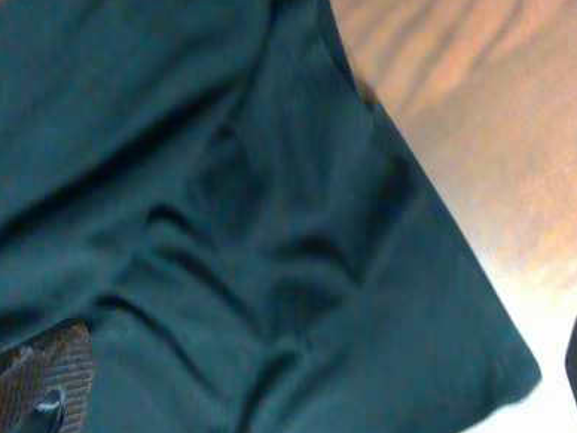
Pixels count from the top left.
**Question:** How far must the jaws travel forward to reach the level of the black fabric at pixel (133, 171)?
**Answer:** About 6.8 inches, forward only.

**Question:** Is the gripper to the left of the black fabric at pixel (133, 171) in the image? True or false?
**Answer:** false

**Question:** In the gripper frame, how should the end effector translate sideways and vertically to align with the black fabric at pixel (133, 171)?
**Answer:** You'd move 4.2 inches left and 1.4 inches down.

